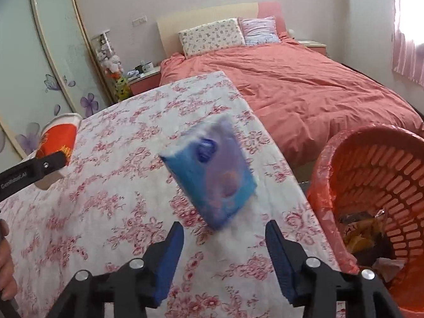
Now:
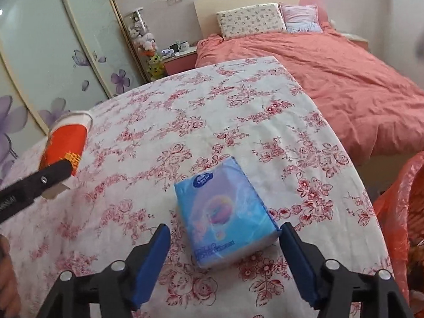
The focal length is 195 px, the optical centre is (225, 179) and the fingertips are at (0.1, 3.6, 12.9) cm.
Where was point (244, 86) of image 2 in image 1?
[193, 98]
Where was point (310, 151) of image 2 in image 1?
[238, 138]
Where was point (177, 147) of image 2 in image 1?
[140, 149]
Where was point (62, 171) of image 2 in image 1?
[59, 161]
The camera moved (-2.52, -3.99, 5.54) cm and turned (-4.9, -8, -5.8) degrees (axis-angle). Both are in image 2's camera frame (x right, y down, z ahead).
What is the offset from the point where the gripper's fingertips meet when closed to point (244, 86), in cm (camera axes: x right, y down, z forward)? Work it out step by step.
Same point in image 1: (193, 98)
Lens distortion: too large to triangulate
Estimated depth ≈ 27.5 cm
Right of the camera ≈ 3.0 cm
Down from the camera ≈ -14.4 cm
From the fingertips = (right, down, depth) - fingertips = (3.0, -14.4, 27.5) - (0.1, 3.6, 12.9) = (2.9, -18.0, 14.6) cm
Between the fingers? no
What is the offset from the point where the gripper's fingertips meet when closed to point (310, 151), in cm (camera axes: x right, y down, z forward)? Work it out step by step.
Same point in image 1: (238, 138)
Lens distortion: too large to triangulate
Estimated depth ≈ 16.9 cm
Right of the camera ≈ 8.0 cm
Down from the camera ≈ -2.7 cm
From the fingertips = (right, down, depth) - fingertips = (8.0, -2.7, 16.9) - (0.1, 3.6, 12.9) = (7.9, -6.3, 4.0) cm
Between the fingers? no
